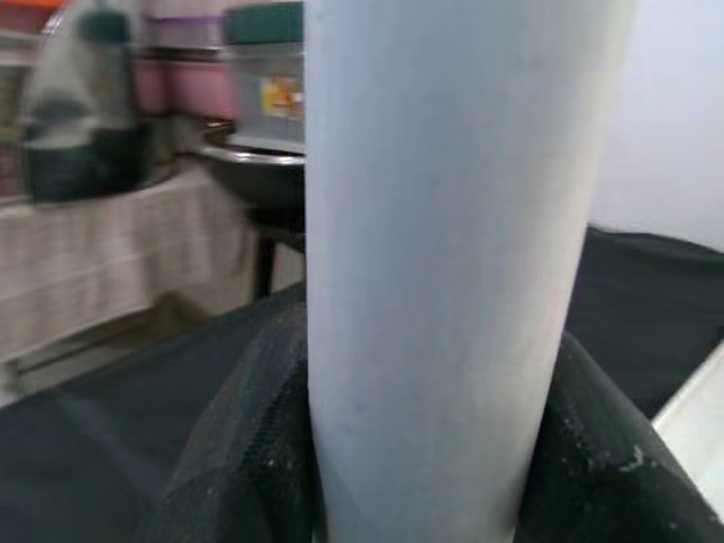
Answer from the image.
- How far do you reckon the spot at (339, 454) is from the leg at (440, 226)?
[A] 15.3 cm
[B] 7.2 cm
[C] 32.2 cm
[D] 3.4 cm
- [D] 3.4 cm
- What's nearer the camera in this picture, the leg at (440, 226) or the spot at (9, 434)?
[A] the leg at (440, 226)
[B] the spot at (9, 434)
- [A] the leg at (440, 226)
- From the viewpoint of this shot, is the spot at (205, 203) under 50 cm away?
[A] No
[B] Yes
- [A] No
- Is the spot at (503, 184) more remote from the camera than the spot at (82, 403)?
[A] No
[B] Yes
- [A] No
- Find the depth of the spot at (481, 514).
[A] 3.4 cm
[B] 1.8 cm
[C] 6.4 cm
- [C] 6.4 cm
- How far off is the spot at (191, 215) from whoever took this picture?
[A] 92.0 cm
[B] 43.4 cm
- [A] 92.0 cm
- What's the spatial distance between the spot at (481, 514) and the spot at (82, 403)?
[A] 121.5 cm
[B] 58.2 cm
[C] 27.8 cm
- [C] 27.8 cm
- Estimate the real-world distance between the spot at (205, 203) and the spot at (503, 184).
[A] 197.6 cm
[B] 95.0 cm
[C] 137.0 cm
[D] 65.8 cm
- [B] 95.0 cm
